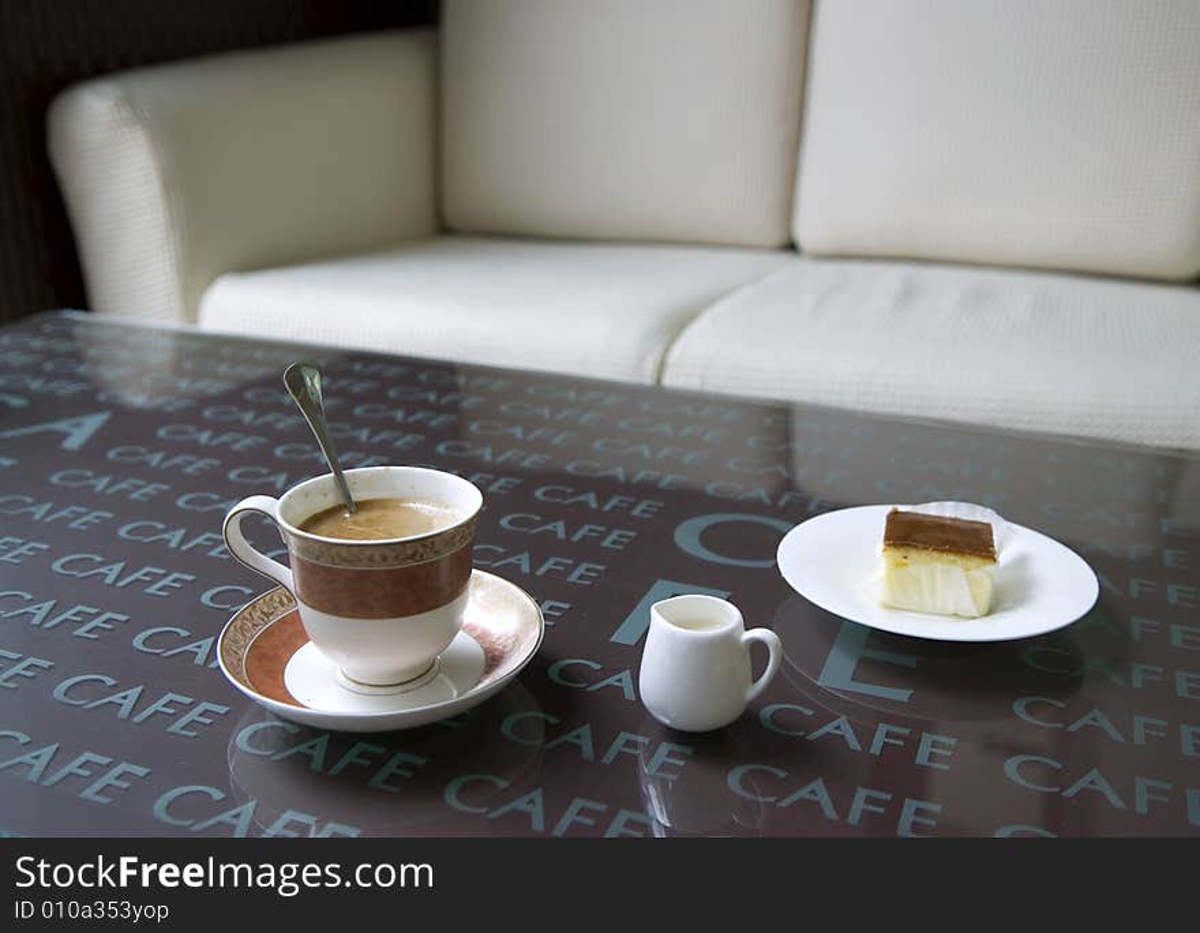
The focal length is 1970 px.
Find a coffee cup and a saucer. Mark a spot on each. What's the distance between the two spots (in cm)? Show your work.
Coffee cup: pixel (372, 576), depth: about 91.1 cm
Saucer: pixel (337, 707), depth: about 92.8 cm
Difference in the image plane: about 6.6 cm
Depth difference = 92.8 - 91.1 = 1.7 cm
Distance = sqrt(difference in the image plane^2 + depth difference^2) = sqrt(6.6^2 + 1.7^2) = 6.8 cm
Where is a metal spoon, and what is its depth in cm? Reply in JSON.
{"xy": [315, 419], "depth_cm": 98.8}
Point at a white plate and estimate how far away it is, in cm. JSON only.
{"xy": [854, 576], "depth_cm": 106.0}
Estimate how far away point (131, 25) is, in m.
2.156
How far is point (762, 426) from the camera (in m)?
1.342
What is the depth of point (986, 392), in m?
1.605
